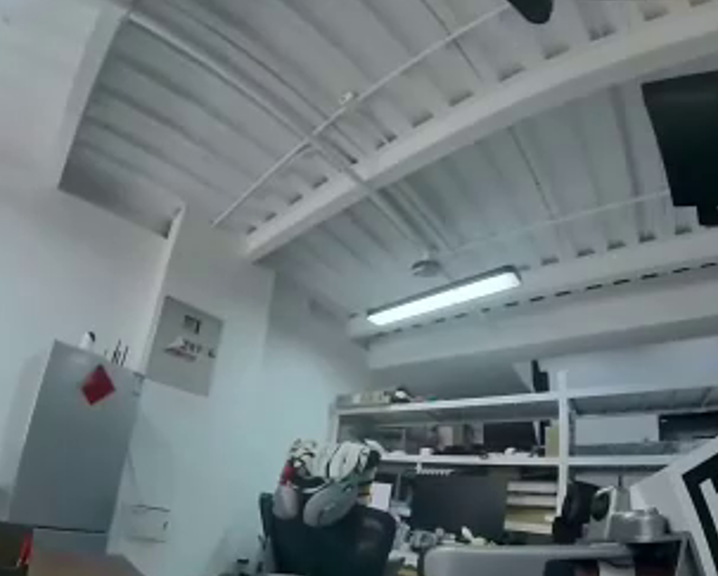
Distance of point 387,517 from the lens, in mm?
1066
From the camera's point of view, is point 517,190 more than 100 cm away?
yes
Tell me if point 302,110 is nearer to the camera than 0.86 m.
no
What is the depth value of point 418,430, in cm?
350.0
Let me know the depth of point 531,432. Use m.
5.278
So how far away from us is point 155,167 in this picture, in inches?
89.1
